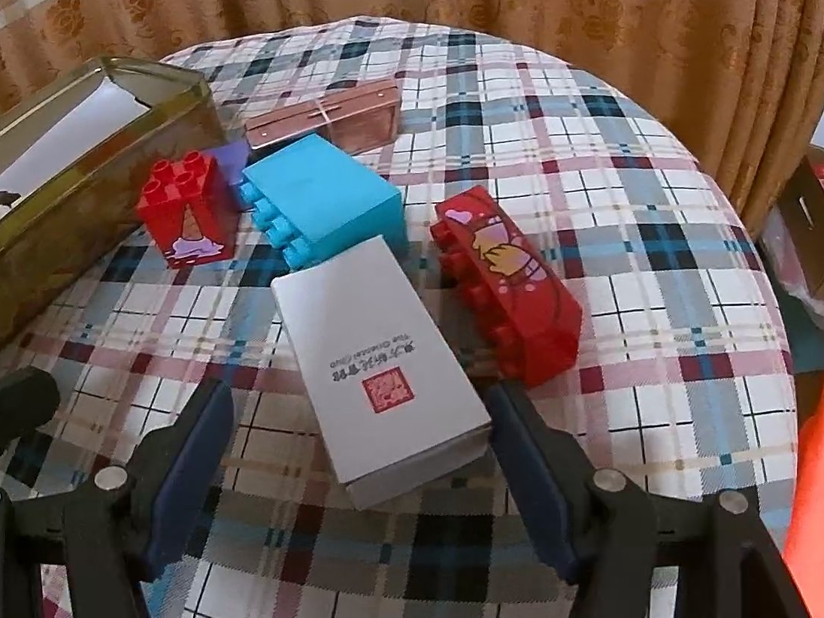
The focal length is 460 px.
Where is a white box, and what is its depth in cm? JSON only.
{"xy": [399, 413], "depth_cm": 11.0}
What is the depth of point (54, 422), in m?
0.151
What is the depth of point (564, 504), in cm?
6.6
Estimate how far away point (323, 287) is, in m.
0.143
